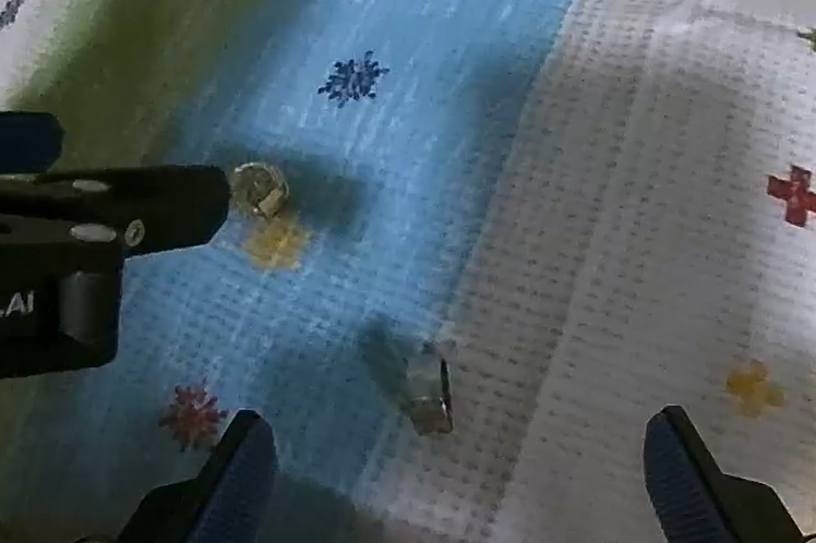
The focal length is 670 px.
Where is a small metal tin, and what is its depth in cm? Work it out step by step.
Location: (427, 401)
Opposite edges: (423, 349), (428, 434)
Size in pixels = √((428 - 423)² + (434 - 349)²) = 85 px
Real size ≈ 2.2 cm
Distance from the camera = focal length · real size / size in pixels = 670 · 2.2 / 85 = 17.3 cm
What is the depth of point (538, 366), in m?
0.172
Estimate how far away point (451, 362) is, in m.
0.175
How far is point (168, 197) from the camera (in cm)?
12.6
